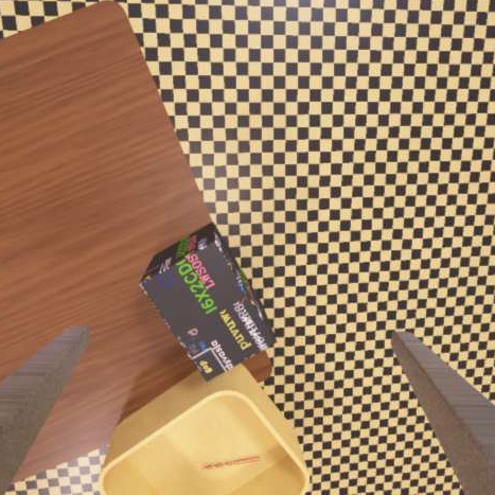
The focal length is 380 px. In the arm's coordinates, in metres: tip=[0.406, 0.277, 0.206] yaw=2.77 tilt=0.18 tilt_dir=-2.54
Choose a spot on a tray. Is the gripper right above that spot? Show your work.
Tray: at (206, 443)
Going straight down, the gripper lands at: (220, 233)
Offset right in the picture ≈ -0.012 m
Offset up in the picture ≈ -0.193 m
Picture right, in the arm's axes = (cos(yaw), sin(yaw)) = (cos(2.77), sin(2.77)) = (-0.932, 0.363)
Picture up, in the arm's axes = (-sin(yaw), cos(yaw)) = (-0.363, -0.932)
Move = offset right × picture right + offset up × picture up = -0.012 × (-0.932, 0.363) + (-0.193) × (-0.363, -0.932) = (0.081, 0.176) m
Target = tip + move = (0.406, 0.277) + (0.081, 0.176) = (0.487, 0.453) m
Distance to move = √(0.081² + 0.176²) = 0.194 m
Lined up (within 0.02 m)? 0.194 ≥ 0.02, so no
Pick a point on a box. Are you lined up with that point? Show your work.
Box: at (208, 302)
Going straight down, the gripper lands at: (220, 233)
Offset right in the picture ≈ -0.010 m
Offset up in the picture ≈ -0.031 m
Picture right, in the arm's axes = (cos(yaw), sin(yaw)) = (cos(2.77), sin(2.77)) = (-0.932, 0.363)
Picture up, in the arm's axes = (-sin(yaw), cos(yaw)) = (-0.363, -0.932)
Move = offset right × picture right + offset up × picture up = -0.010 × (-0.932, 0.363) + (-0.031) × (-0.363, -0.932) = (0.021, 0.025) m
Target = tip + move = (0.406, 0.277) + (0.021, 0.025) = (0.427, 0.302) m
Distance to move = √(0.021² + 0.025²) = 0.033 m
Lined up (within 0.02 m)? 0.033 ≥ 0.02, so no
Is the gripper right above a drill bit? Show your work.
Drill bit: at (230, 463)
Going straight down, the gripper lands at: (220, 233)
Offset right in the picture ≈ 0.011 m
Offset up in the picture ≈ -0.215 m
Picture right, in the arm's axes = (cos(yaw), sin(yaw)) = (cos(2.77), sin(2.77)) = (-0.932, 0.363)
Picture up, in the arm's axes = (-sin(yaw), cos(yaw)) = (-0.363, -0.932)
Move = offset right × picture right + offset up × picture up = 0.011 × (-0.932, 0.363) + (-0.215) × (-0.363, -0.932) = (0.068, 0.204) m
Target = tip + move = (0.406, 0.277) + (0.068, 0.204) = (0.474, 0.481) m
Distance to move = √(0.068² + 0.204²) = 0.215 m
Lined up (within 0.02 m)? 0.215 ≥ 0.02, so no
